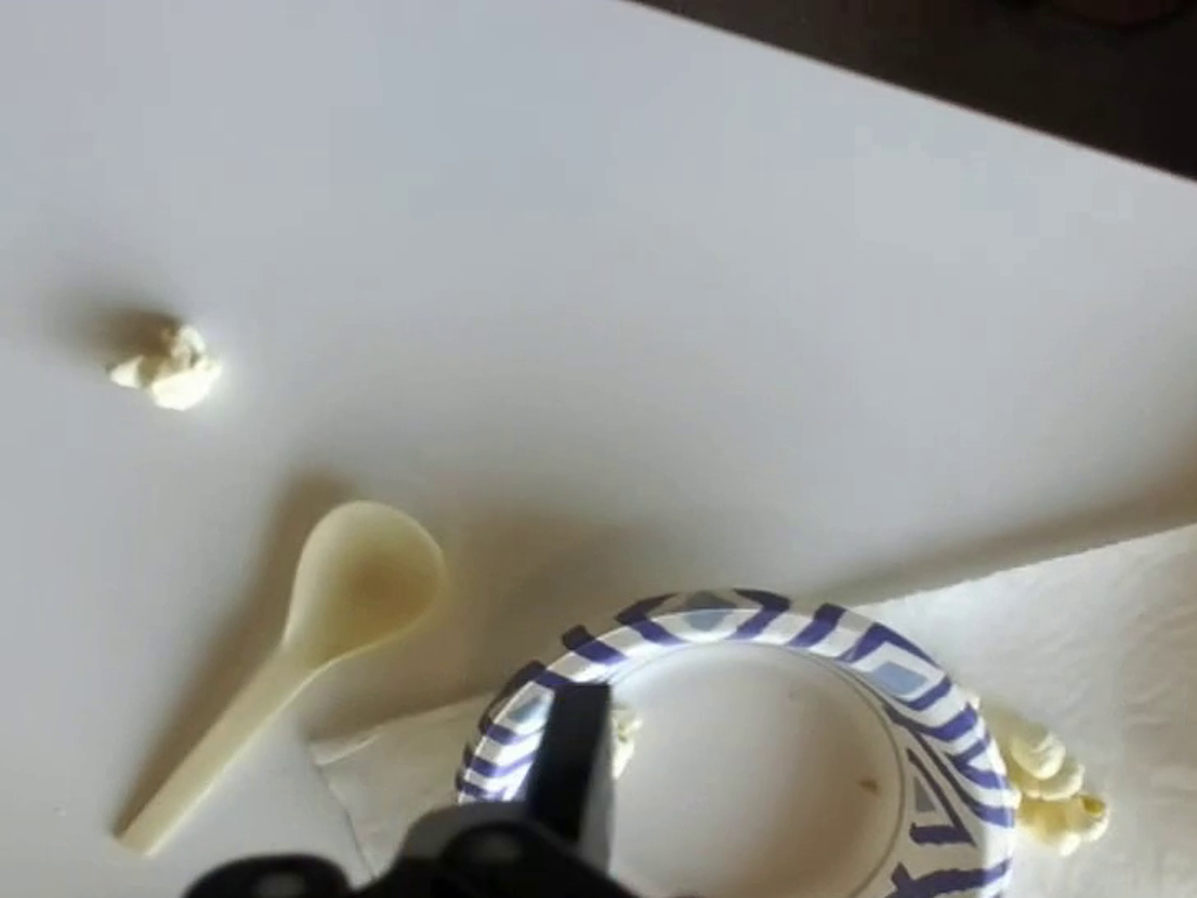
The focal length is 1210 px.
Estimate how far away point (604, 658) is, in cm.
29.6
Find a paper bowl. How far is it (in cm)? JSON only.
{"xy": [818, 803], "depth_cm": 35.2}
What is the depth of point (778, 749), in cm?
34.6
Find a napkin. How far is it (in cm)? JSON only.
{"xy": [1132, 638], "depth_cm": 32.8}
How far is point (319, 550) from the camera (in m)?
0.317
